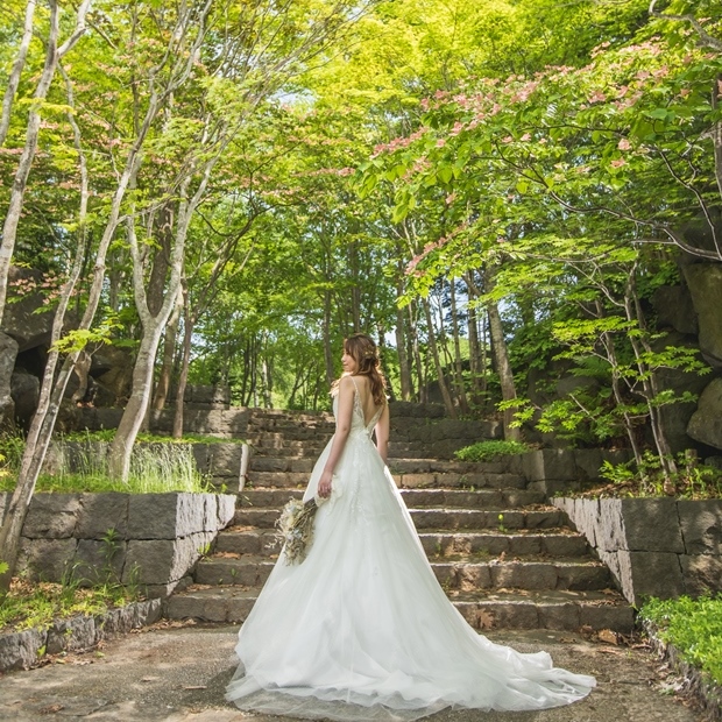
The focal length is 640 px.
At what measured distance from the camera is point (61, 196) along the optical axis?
10.7 m

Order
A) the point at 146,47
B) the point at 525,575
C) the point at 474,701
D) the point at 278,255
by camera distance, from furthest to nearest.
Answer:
the point at 278,255, the point at 146,47, the point at 525,575, the point at 474,701

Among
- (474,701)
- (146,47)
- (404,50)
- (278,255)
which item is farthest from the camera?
(278,255)

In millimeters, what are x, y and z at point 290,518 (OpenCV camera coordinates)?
(-424, 950, 3869)

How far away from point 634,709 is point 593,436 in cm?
622

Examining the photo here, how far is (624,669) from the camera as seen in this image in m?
4.10

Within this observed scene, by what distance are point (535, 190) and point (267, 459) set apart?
17.3ft

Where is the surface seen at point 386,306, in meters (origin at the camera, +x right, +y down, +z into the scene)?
(0.72, -1.56, 18.56)

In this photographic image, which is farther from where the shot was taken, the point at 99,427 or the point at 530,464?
the point at 99,427

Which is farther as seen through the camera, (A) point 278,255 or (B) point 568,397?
(A) point 278,255

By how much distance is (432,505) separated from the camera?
25.8ft

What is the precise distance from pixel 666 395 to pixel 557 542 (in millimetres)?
1996

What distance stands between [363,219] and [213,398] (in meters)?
5.15

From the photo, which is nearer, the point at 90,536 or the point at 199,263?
the point at 90,536

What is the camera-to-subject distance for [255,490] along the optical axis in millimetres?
8141

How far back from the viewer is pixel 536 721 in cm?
304

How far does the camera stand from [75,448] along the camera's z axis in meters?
8.21

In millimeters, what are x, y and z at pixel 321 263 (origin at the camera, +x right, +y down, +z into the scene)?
(-998, -2488, 16453)

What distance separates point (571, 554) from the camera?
6.48m

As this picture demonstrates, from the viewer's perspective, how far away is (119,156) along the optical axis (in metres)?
8.88

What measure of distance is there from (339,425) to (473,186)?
7.89ft

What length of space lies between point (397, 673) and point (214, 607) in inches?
100.0

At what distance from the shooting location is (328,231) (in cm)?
1603
